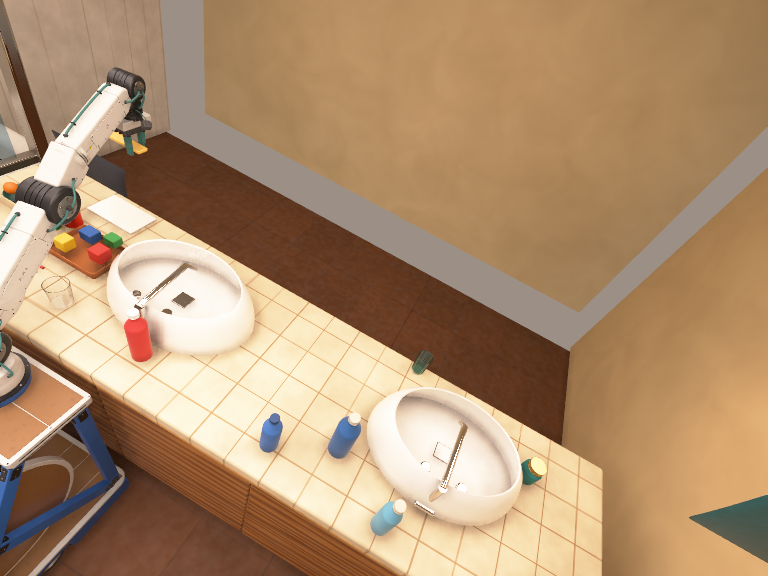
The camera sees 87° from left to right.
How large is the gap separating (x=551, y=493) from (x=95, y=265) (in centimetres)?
179.9

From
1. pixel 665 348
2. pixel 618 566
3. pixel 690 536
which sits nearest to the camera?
pixel 690 536

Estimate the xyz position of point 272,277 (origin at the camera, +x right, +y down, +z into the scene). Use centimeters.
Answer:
(-79.2, -7.5, 285.7)

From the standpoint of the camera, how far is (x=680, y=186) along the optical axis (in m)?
2.770

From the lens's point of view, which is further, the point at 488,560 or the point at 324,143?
the point at 324,143

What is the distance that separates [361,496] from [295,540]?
18.64 inches

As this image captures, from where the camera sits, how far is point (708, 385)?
5.695 ft

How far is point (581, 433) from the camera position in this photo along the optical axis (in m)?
2.477

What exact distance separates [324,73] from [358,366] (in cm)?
277.1

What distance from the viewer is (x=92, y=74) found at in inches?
109.99

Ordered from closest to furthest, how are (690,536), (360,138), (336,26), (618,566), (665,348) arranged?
(690,536)
(618,566)
(665,348)
(336,26)
(360,138)

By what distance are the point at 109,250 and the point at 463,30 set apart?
8.486ft

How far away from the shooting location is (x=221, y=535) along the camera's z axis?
1.773 metres

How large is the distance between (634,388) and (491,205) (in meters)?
1.784

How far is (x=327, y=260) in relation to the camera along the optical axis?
314.0 centimetres

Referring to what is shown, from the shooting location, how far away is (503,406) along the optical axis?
2700 millimetres

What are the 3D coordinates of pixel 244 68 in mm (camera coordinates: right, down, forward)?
(-1240, -1952, 3577)

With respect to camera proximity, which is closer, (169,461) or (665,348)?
(169,461)

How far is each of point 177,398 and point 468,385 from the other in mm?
1953

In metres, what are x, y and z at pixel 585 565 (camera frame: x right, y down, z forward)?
(0.629, 0.866, 1.255)

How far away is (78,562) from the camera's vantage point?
1580mm

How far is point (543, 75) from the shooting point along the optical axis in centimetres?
271.4

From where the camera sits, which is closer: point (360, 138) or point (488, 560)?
point (488, 560)
